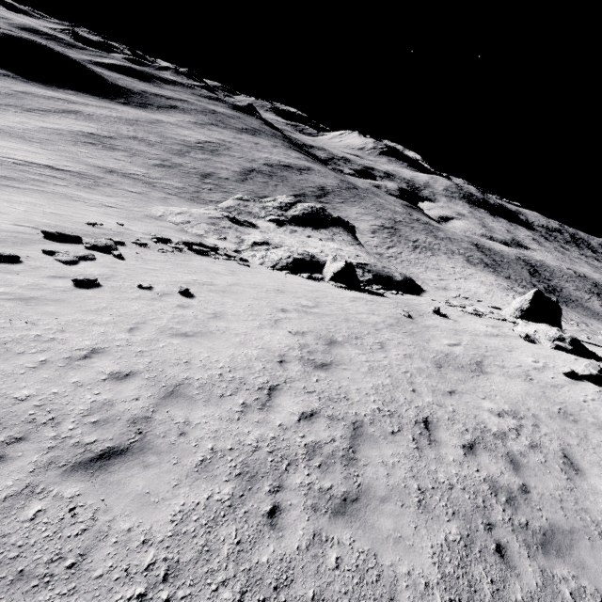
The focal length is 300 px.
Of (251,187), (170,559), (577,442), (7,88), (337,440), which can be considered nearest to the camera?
(170,559)

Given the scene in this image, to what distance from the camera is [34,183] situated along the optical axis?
2438 cm

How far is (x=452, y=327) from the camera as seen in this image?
16.0 meters

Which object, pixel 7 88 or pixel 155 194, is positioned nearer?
pixel 155 194

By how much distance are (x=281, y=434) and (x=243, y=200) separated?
39.9 meters

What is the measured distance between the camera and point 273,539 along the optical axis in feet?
14.6

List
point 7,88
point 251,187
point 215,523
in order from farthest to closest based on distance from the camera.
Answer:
point 7,88 > point 251,187 > point 215,523

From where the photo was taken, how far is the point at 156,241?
19156 millimetres

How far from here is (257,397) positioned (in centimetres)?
695

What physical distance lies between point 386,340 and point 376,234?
52.0 meters

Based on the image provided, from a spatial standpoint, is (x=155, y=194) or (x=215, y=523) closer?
(x=215, y=523)

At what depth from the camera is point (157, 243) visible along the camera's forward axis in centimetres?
1938

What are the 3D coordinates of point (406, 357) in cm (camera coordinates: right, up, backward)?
(389, -209, -1106)

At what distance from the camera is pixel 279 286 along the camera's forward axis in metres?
16.1

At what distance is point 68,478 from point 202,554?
2226mm

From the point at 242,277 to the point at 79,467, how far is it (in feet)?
39.5

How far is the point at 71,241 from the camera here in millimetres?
14312

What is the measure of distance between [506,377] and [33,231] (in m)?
21.4

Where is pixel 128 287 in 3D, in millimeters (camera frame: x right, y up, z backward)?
(-6026, 476, -10508)

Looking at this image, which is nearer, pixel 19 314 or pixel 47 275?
pixel 19 314

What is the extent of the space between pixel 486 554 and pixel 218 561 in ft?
14.9

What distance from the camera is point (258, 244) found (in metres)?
27.0

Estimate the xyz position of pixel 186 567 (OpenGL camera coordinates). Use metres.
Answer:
(-1.46, -3.41, -3.85)
